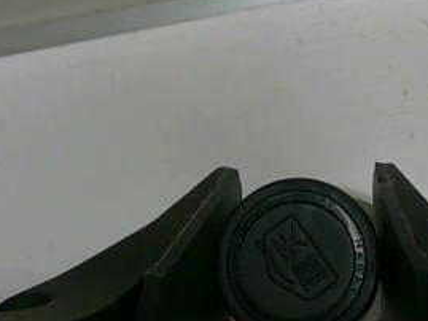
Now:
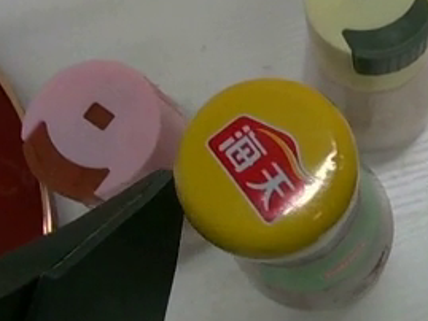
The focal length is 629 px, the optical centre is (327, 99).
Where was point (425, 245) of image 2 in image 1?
out of view
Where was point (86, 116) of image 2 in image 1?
out of view
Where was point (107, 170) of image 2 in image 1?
out of view
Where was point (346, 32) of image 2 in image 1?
out of view
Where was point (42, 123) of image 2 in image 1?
out of view
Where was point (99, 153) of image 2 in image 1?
out of view
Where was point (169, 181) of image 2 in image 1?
on the gripper
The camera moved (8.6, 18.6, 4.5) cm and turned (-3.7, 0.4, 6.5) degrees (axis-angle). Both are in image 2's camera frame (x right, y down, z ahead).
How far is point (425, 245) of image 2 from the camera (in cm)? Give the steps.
Match in image 1: out of view, so can't triangulate
Depth ~ 28.6 cm
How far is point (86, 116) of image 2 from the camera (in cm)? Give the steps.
Match in image 1: out of view, so can't triangulate
Depth ~ 20.2 cm
